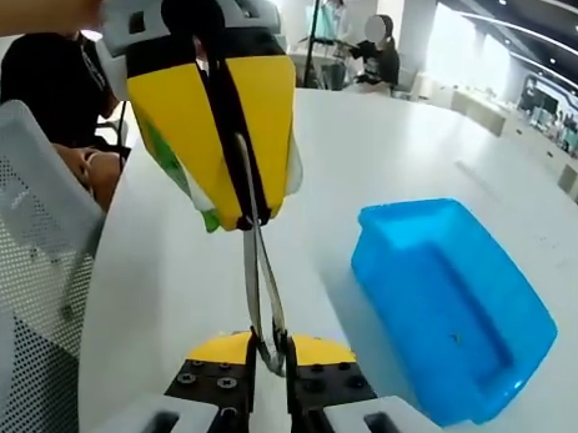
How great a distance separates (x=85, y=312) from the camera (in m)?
0.142

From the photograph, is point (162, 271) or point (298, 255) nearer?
point (162, 271)

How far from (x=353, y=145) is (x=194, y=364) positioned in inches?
15.93

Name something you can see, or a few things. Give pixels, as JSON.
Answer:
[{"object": "thin silver metal tweezers", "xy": [255, 273]}]

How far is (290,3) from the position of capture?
105.16 inches

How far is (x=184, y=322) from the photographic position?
0.156 metres

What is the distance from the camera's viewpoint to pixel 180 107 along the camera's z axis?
2.35 inches

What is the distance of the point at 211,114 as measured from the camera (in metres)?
0.062

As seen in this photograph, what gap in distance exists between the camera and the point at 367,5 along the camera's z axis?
306.7cm

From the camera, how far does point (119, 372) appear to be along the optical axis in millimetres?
117

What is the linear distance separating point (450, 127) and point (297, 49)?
5.855 feet

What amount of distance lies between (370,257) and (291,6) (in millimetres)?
3754

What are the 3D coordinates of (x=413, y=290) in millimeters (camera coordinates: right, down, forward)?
(75, 43, 141)

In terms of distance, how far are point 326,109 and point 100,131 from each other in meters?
0.841

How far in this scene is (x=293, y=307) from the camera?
0.585 feet

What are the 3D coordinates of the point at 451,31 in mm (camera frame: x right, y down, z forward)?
(2786, -3073, 2984)

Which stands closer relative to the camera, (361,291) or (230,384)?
(230,384)

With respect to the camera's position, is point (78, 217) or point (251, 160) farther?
point (78, 217)
